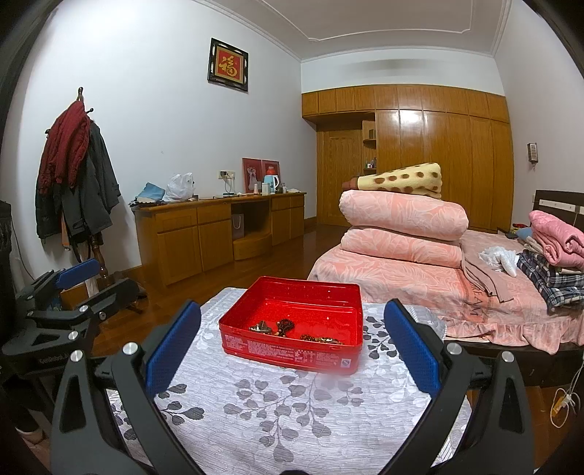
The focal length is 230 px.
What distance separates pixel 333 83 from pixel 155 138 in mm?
3049

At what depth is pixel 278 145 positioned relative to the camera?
3.19 m

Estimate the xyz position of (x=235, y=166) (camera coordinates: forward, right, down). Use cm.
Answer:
(255.8, -69.9, -88.7)

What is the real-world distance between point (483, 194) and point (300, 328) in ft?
11.29

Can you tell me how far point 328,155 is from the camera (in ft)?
13.23

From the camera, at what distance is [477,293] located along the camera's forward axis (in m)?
0.64

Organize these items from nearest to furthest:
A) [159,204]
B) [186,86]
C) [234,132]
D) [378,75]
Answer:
1. [159,204]
2. [186,86]
3. [234,132]
4. [378,75]

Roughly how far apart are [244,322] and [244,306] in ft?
0.13

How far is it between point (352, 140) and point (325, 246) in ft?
7.18

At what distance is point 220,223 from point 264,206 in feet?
2.36

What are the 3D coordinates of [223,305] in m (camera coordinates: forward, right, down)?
(0.538, -0.178, 0.169)

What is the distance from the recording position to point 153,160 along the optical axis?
5.489 feet

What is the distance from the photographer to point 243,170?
2684mm

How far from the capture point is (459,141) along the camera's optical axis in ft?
7.75

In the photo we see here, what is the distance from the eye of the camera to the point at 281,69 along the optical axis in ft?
9.54

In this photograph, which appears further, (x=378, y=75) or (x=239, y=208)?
(x=378, y=75)

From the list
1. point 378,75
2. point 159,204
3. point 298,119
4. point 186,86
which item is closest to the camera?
point 159,204

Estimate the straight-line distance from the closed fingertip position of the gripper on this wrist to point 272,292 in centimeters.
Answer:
45.4

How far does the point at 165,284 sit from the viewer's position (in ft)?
5.01

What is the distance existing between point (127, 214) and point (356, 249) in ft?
6.00

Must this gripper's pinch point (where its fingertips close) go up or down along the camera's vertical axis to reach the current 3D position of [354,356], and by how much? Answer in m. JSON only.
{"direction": "down", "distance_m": 0.146}

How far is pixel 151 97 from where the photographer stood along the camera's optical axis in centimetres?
145.8

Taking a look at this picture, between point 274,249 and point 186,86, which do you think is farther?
point 274,249

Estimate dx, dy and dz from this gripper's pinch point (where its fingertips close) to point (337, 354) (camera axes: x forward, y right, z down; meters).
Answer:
(0.183, 0.068, 0.142)

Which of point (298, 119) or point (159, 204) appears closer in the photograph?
point (159, 204)

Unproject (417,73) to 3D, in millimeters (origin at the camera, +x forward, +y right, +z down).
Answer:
(2388, 1959, -2614)

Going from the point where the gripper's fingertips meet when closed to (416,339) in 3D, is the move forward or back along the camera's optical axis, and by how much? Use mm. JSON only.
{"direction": "back", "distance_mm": 54}
